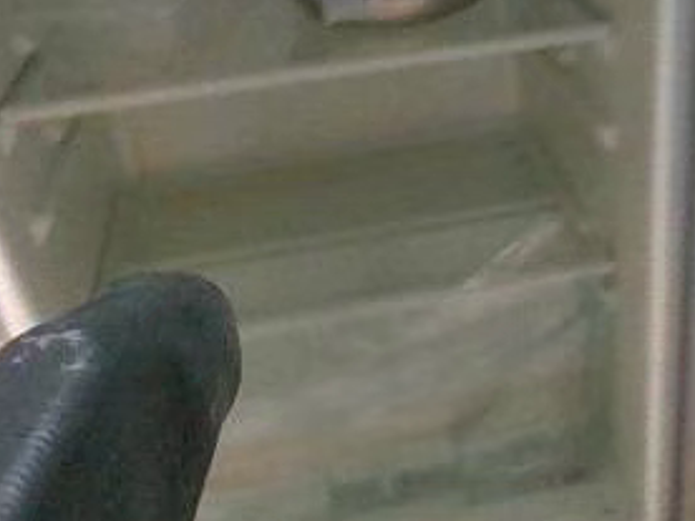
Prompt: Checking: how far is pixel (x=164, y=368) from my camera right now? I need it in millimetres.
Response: 87mm

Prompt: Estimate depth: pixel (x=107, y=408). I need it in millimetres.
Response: 75mm

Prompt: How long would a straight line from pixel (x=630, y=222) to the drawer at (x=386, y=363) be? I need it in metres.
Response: 0.218m

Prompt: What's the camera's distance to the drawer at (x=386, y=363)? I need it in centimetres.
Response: 78.7cm

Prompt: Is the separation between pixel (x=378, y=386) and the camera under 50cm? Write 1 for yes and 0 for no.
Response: 0

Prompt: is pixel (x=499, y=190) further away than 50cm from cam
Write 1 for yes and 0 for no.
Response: 1

